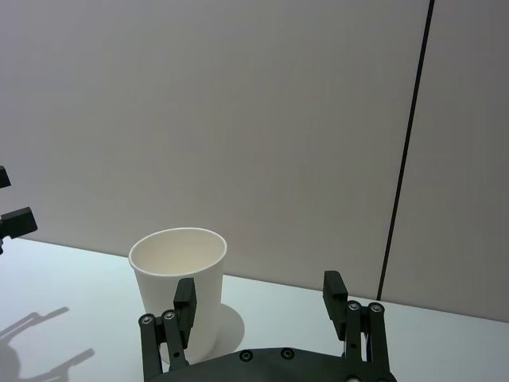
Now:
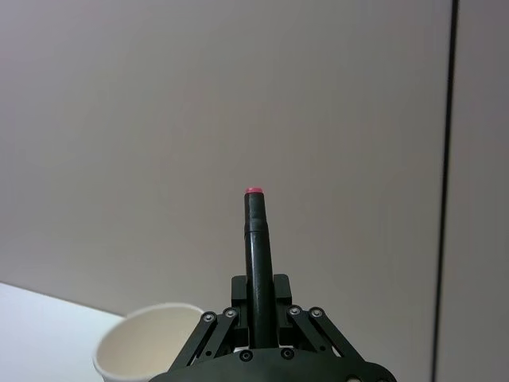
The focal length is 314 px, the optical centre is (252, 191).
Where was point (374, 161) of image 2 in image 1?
[357, 110]
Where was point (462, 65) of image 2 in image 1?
[433, 37]
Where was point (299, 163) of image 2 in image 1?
[295, 108]
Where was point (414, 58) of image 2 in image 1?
[399, 27]
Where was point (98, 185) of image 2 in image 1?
[82, 121]
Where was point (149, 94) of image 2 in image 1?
[150, 31]
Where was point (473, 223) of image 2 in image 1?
[424, 160]
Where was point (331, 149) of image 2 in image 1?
[323, 97]
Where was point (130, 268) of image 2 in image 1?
[115, 204]
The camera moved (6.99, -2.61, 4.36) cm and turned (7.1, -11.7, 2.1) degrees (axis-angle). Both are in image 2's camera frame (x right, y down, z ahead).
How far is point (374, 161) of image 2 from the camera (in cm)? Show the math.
Same point in image 1: (357, 110)
Lens distortion: small
With the camera's turn undone = (357, 110) rotated by (-7.1, 11.7, -2.1) degrees = (428, 140)
Parallax in x = 428 - 374 = 54 px
Pixels from centre = 428 - 252 = 176 px
Depth = (focal length * move right - pixels from centre * move ahead) / parallax = (314 * 6.99 - 176 * 4.36) / 54 = (2194.86 - 767.36) / 54 = 1427.5 / 54 = 26.4 cm
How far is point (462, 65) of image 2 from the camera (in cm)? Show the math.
Same point in image 1: (433, 37)
Lens distortion: small
With the camera's turn undone = (433, 37) rotated by (-7.1, 11.7, -2.1) degrees = (511, 56)
Parallax in x = 511 - 462 = 49 px
Pixels from centre = 511 - 252 = 259 px
Depth = (focal length * move right - pixels from centre * move ahead) / parallax = (314 * 6.99 - 259 * 4.36) / 49 = (2194.86 - 1129.24) / 49 = 1065.62 / 49 = 21.7 cm
